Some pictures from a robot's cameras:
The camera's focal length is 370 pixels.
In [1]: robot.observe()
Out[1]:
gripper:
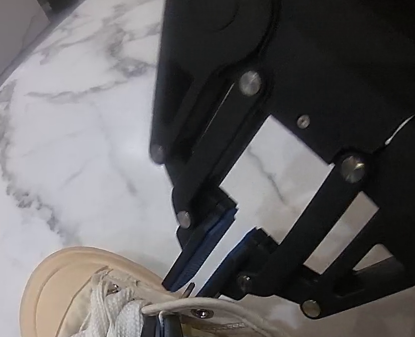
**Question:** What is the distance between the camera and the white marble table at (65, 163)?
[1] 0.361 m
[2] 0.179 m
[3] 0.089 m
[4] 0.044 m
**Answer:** [1]

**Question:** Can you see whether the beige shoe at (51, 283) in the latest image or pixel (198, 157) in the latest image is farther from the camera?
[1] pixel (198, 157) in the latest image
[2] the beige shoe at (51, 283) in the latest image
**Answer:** [2]

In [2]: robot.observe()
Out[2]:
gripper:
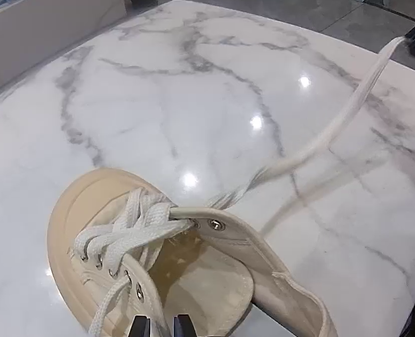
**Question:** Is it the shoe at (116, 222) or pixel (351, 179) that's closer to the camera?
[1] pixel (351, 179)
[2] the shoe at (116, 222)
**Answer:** [2]

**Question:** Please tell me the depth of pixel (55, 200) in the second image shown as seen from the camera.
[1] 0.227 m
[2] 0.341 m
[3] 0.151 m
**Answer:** [2]

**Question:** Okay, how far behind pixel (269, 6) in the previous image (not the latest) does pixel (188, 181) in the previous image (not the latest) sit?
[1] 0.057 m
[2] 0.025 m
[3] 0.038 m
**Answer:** [3]

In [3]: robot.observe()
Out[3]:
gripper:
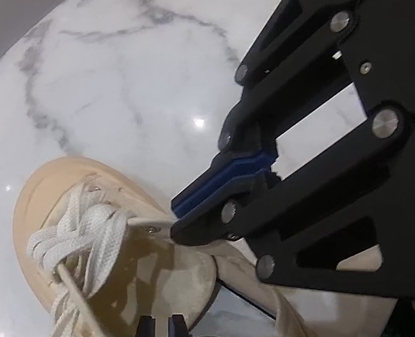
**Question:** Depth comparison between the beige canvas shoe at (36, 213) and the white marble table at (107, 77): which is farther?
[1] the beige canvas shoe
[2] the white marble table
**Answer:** [2]

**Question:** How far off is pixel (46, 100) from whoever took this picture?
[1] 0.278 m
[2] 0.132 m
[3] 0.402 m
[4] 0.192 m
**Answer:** [3]

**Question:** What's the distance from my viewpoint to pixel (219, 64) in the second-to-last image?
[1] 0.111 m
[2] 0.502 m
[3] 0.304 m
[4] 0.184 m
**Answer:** [2]

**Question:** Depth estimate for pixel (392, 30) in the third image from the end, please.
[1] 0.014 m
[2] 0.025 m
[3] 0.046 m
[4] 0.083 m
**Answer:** [4]

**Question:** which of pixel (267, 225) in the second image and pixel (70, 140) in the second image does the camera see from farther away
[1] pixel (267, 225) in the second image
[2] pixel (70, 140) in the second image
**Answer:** [2]

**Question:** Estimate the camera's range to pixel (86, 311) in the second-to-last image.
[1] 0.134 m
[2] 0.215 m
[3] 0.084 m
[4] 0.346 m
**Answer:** [2]

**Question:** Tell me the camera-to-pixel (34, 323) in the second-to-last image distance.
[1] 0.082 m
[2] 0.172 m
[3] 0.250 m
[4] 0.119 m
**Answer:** [3]

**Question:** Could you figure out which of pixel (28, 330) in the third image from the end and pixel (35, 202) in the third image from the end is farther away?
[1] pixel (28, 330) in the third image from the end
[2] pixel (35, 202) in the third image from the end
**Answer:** [2]

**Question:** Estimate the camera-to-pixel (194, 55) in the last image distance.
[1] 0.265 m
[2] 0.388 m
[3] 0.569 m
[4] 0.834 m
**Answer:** [2]

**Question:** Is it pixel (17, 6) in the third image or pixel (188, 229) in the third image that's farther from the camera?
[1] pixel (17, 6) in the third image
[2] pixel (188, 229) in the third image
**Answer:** [1]

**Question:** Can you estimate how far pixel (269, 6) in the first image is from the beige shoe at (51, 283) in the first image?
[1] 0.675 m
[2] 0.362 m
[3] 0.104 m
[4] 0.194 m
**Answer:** [4]

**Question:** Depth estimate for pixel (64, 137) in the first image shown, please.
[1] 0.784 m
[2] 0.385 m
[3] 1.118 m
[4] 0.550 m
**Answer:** [2]

